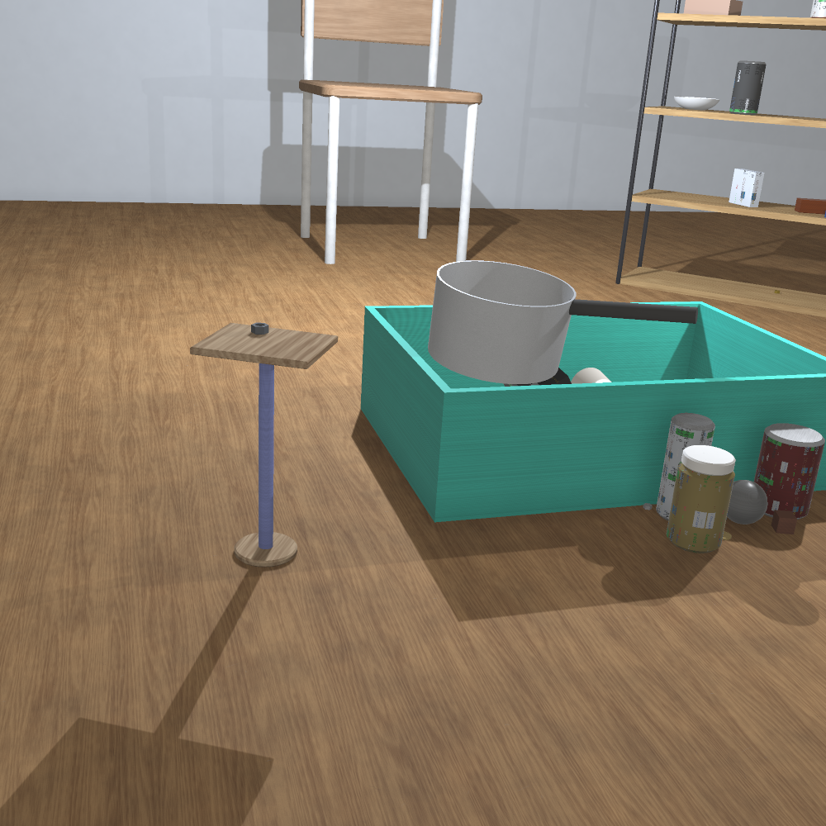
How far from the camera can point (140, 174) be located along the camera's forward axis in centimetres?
329.2

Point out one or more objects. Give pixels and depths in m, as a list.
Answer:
- ball [747, 502]: 1.163 m
- block [784, 522]: 1.171 m

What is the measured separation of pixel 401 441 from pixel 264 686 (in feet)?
1.66

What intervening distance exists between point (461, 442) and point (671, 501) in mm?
266

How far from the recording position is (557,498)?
3.897ft

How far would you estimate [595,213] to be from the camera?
374.5 centimetres

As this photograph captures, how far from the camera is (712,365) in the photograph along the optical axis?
5.157 ft

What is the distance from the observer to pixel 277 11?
127.13 inches

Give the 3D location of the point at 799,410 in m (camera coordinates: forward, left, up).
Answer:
(1.247, -0.517, 0.003)

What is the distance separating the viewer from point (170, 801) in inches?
27.52

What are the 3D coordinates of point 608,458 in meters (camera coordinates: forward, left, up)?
(1.188, -0.249, -0.058)

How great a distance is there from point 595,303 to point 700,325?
40.3 cm

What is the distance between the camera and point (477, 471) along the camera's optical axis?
114.0 cm

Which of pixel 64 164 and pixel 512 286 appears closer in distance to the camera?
pixel 512 286

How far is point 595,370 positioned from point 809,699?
76.6 cm

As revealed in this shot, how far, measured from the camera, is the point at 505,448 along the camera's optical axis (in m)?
1.14

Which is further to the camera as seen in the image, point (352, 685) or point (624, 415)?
point (624, 415)

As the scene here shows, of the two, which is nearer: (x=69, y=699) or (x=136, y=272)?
(x=69, y=699)
